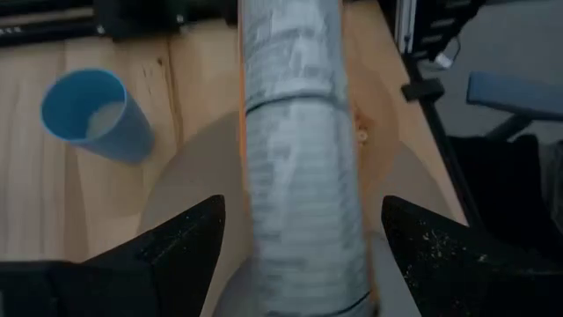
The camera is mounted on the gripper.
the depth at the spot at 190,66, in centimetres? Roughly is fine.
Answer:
39 centimetres from the camera.
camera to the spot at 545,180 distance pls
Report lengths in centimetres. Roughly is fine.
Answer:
Roughly 62 centimetres.
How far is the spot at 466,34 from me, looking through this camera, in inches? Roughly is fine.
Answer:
I'd say 53 inches.
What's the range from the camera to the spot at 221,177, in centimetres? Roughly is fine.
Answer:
Roughly 35 centimetres from the viewpoint.
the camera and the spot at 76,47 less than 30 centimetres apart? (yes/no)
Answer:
no
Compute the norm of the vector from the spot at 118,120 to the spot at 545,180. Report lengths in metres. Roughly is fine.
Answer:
0.82 metres or so.
